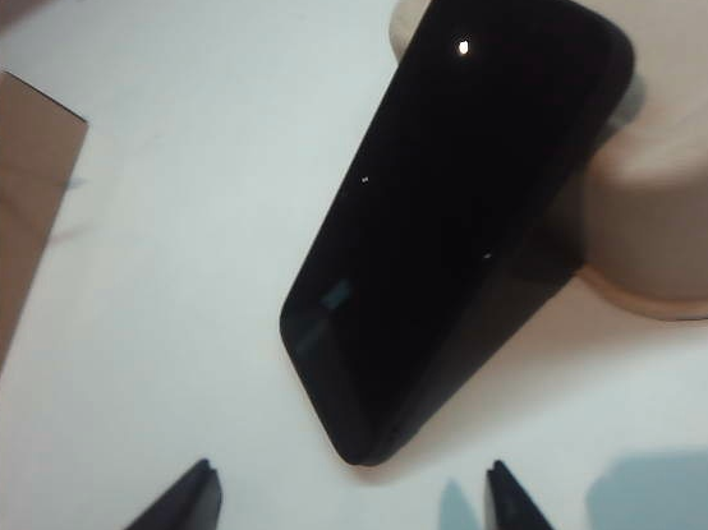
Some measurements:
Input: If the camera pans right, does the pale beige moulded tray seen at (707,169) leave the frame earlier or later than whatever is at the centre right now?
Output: later
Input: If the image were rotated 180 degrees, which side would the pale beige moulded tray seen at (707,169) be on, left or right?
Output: left
